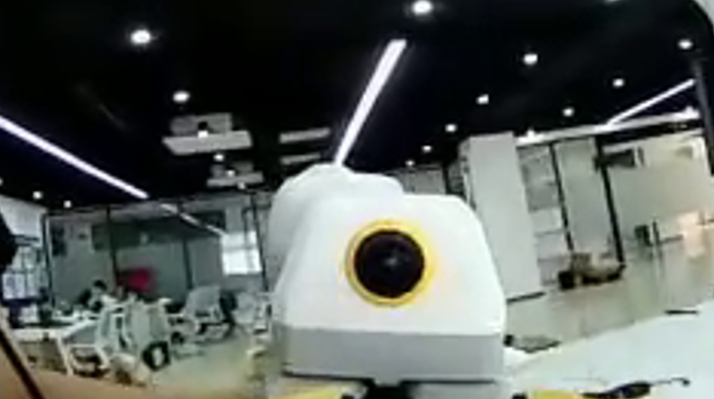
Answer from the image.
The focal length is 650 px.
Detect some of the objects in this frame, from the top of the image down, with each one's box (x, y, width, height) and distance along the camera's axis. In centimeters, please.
1. office chair: [171, 283, 61, 67], 617.2 cm
2. office chair: [95, 298, 36, 67], 526.9 cm
3. office chair: [128, 298, 43, 55], 603.0 cm
4. office chair: [58, 317, 49, 61], 484.1 cm
5. white desk: [9, 317, 89, 58], 467.2 cm

